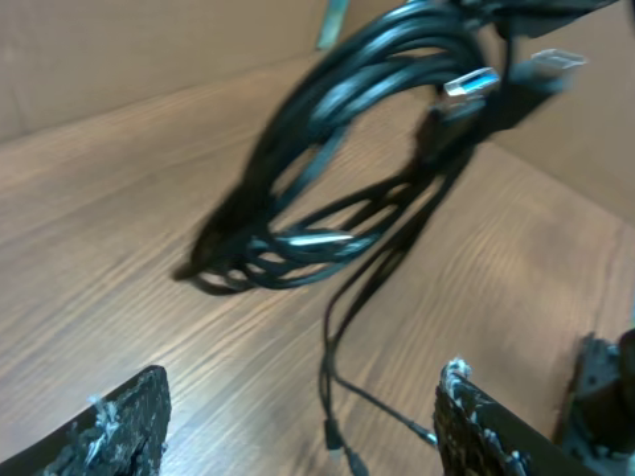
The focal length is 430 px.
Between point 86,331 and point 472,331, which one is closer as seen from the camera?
point 86,331

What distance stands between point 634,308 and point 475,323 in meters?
0.315

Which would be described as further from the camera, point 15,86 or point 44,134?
point 44,134

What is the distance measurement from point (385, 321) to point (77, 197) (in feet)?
1.350

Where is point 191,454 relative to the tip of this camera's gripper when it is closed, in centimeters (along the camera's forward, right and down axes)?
(27.3, -10.7, 15.4)

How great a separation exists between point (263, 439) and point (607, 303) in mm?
581

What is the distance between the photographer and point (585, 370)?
1.744ft

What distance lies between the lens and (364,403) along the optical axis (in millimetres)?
446

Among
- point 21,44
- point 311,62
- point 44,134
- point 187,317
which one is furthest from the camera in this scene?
point 311,62

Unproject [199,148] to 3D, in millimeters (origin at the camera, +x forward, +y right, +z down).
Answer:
(659, -183, -138)

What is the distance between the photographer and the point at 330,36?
1.059 m

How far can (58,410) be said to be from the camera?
0.363 meters

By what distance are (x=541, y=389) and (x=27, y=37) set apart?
0.758 m

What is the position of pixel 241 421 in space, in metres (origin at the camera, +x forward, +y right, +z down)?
(0.399, -0.071, 0.171)

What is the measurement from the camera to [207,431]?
385 millimetres

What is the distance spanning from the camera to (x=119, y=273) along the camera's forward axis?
47.1cm

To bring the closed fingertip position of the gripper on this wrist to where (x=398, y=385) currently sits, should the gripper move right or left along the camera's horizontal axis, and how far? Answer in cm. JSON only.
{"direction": "right", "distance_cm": 9.2}

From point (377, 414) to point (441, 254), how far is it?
282 millimetres

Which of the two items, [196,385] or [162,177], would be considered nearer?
[196,385]

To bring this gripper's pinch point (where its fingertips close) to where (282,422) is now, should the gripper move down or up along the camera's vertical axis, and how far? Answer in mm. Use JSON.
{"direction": "down", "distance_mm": 142}

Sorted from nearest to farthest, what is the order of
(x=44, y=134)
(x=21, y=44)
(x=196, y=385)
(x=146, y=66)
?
(x=196, y=385)
(x=21, y=44)
(x=44, y=134)
(x=146, y=66)

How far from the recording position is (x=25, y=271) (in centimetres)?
44.2

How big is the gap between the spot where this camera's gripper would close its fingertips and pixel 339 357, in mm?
394

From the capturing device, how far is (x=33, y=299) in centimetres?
42.4

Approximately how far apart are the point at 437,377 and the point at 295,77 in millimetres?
679

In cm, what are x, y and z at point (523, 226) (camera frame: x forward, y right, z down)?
(75.4, 35.8, -2.0)

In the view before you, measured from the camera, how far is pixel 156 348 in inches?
16.74
